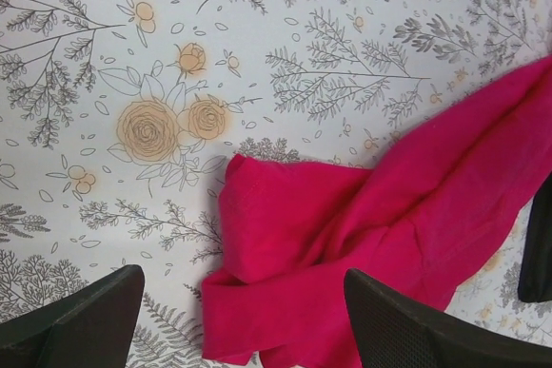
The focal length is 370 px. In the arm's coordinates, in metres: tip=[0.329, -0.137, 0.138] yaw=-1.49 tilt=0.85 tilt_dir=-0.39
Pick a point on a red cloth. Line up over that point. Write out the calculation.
Red cloth: at (421, 221)
Spot straight below the gripper: (161, 233)
Error right in the image ≈ 0.212 m
Error up in the image ≈ 0.002 m
Image right, in the arm's axes = (cos(yaw), sin(yaw)) = (cos(-1.49), sin(-1.49)) = (0.081, -0.997)
Image up, in the arm's axes = (-sin(yaw), cos(yaw)) = (0.997, 0.081)
Move = error right × image right + error up × image up = 0.212 × (0.081, -0.997) + 0.002 × (0.997, 0.081) = (0.019, -0.211) m
Target = tip + move = (0.329, -0.137) + (0.019, -0.211) = (0.348, -0.348) m
Distance to move = √(0.019² + (-0.211)²) = 0.212 m
Lined up before the move (within 0.02 m)? 0.212 ≥ 0.02, so no
